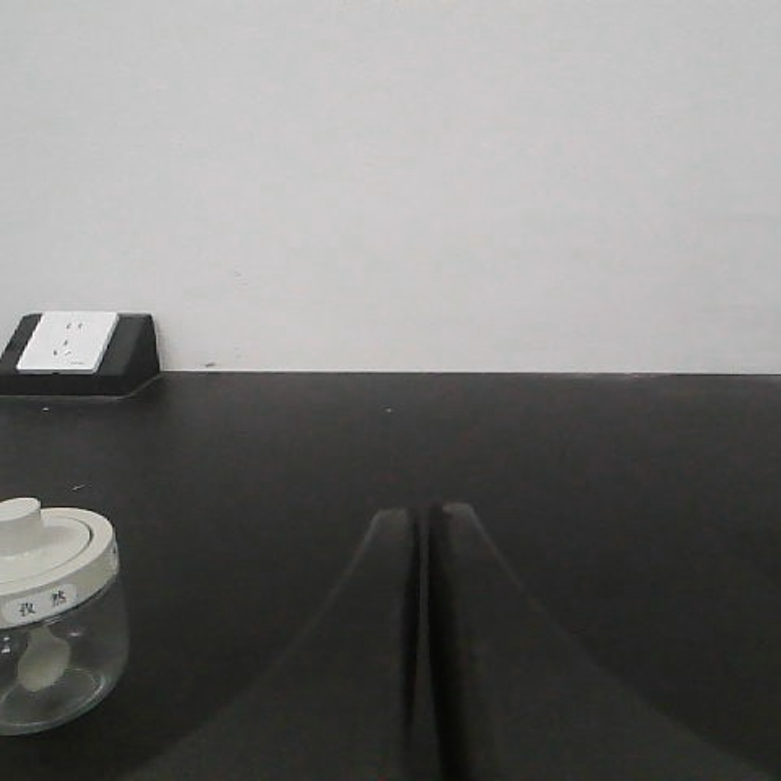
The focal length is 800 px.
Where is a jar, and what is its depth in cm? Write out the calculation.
Position in the image: (25, 637)
Endpoints: (12, 500), (41, 731)
Span in pixels = √((41 − 12)² + (731 − 500)²) = 233 px
Actual span ≈ 10.6 cm
Distance from the camera = focal length × actual span ÷ span in pixels = 800 × 10.6 ÷ 233 = 36.4 cm
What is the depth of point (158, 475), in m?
0.654
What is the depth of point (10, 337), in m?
0.943
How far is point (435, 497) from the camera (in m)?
0.609
